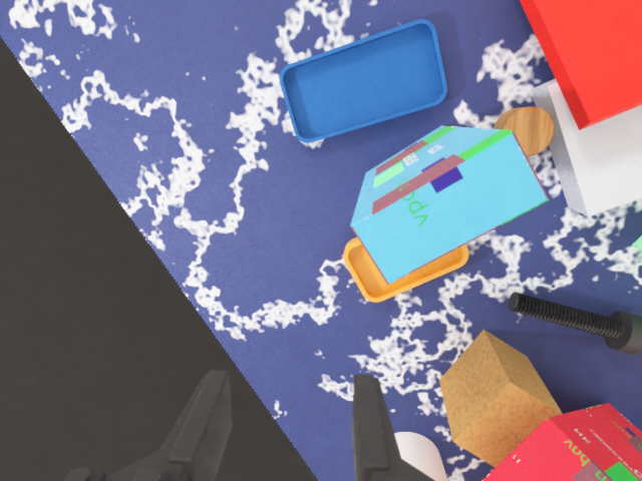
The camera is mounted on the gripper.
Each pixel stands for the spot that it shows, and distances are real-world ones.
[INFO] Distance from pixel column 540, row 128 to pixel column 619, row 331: 17 centimeters
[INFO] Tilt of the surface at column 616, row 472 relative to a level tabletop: 90 deg
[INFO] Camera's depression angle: 72 deg
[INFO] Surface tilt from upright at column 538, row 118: 90 deg
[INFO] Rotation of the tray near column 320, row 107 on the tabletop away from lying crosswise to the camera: 16 deg
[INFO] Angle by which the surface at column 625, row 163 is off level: 0 deg
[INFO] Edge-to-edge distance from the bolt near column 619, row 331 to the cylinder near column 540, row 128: 11 centimeters
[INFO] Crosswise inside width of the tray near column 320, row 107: 5 centimeters
